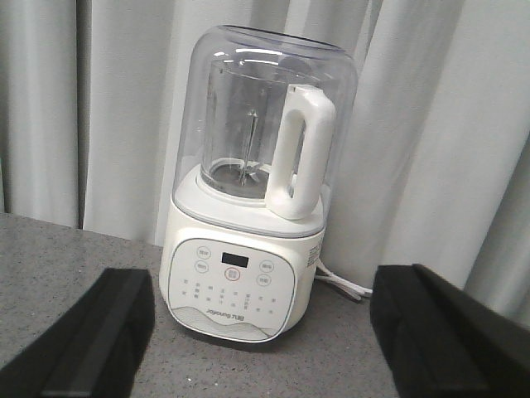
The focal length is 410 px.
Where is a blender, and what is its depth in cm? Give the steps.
Location: (249, 208)
Edges: (176, 175), (329, 197)
Apparent size = √((329 - 176)² + (197 - 175)²) = 155 px
Actual size ≈ 20.2 cm
Distance = focal length × actual size / apparent size = 410 × 20.2 / 155 = 53.4 cm
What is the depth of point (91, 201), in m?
0.674
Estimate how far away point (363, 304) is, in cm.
63.9
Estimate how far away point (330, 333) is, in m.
0.569
